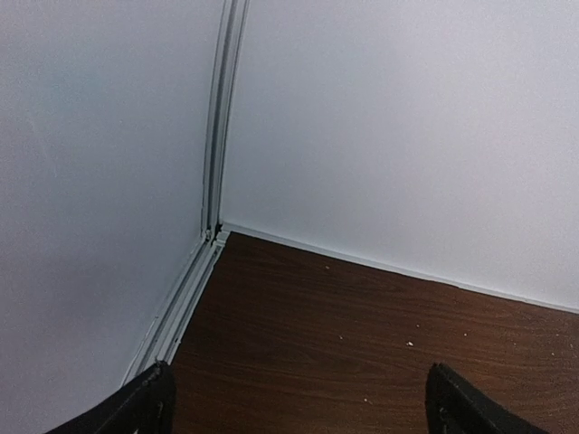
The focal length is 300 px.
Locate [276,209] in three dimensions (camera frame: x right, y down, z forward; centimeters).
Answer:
(-4.2, -3.3, 59.3)

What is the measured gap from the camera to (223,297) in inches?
18.52

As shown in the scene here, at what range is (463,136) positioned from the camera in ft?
1.522

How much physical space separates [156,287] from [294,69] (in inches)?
15.58

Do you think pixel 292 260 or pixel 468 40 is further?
pixel 292 260

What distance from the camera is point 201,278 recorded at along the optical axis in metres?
0.493

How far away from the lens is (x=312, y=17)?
0.392 meters

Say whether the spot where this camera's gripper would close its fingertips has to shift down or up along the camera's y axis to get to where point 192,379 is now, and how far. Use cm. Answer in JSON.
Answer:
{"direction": "down", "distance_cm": 14.8}

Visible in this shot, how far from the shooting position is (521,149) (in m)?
0.454

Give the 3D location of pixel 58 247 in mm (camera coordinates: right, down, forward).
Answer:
(-181, 16, 182)

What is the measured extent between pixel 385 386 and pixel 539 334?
468 millimetres

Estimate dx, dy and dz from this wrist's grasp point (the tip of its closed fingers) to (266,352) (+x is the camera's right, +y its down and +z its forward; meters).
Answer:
(-0.046, 0.128, 0.318)

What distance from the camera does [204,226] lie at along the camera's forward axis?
0.592 m

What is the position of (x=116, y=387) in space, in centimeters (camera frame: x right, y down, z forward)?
(-22.8, 20.2, 30.0)

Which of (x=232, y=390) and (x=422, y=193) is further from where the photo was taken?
(x=422, y=193)

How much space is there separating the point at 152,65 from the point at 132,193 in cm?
13.4

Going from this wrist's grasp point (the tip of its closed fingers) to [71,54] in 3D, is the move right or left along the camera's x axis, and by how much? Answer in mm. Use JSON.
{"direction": "left", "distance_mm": 150}

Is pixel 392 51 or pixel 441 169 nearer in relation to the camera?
pixel 392 51

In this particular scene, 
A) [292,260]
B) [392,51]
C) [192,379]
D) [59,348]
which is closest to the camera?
[59,348]

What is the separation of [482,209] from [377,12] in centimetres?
41.5

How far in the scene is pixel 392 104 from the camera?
0.455 meters

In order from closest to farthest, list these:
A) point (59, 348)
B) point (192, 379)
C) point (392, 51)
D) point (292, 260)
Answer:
1. point (59, 348)
2. point (192, 379)
3. point (392, 51)
4. point (292, 260)

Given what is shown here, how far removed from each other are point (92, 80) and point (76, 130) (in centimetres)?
3.9

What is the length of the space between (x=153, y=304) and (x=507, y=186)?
658mm

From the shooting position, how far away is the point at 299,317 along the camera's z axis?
0.474m

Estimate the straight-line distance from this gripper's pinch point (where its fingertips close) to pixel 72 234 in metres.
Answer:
0.214

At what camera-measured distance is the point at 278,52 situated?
1.409 feet
